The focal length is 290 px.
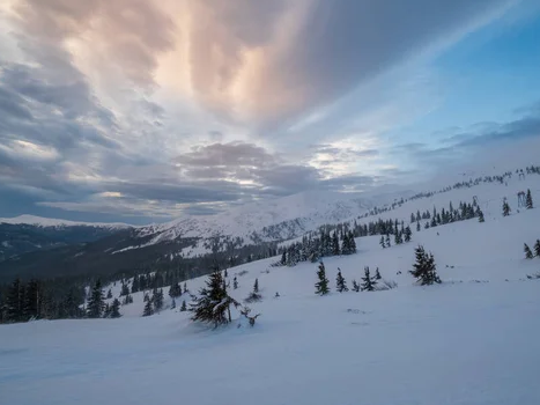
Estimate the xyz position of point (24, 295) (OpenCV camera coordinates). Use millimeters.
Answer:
(-39289, 14734, 48716)

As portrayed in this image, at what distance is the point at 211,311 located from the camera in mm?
21206

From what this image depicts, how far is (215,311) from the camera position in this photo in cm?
2104

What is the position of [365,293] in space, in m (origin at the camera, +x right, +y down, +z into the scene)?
(11.85, 11.02, 34.79)

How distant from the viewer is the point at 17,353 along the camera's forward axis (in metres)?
15.4

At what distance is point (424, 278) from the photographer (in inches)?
1459

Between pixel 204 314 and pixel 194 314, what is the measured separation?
1375 millimetres

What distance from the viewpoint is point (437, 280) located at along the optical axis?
36882 millimetres

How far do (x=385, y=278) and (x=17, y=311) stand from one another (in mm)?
73295

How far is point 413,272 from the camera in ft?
125

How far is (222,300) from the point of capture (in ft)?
70.9

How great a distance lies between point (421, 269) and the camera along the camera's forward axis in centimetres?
3750

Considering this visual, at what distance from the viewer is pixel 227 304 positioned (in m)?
21.4

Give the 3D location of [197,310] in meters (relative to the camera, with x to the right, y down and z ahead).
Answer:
(-5.34, 7.88, 21.62)

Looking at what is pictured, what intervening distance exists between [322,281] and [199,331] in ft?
109
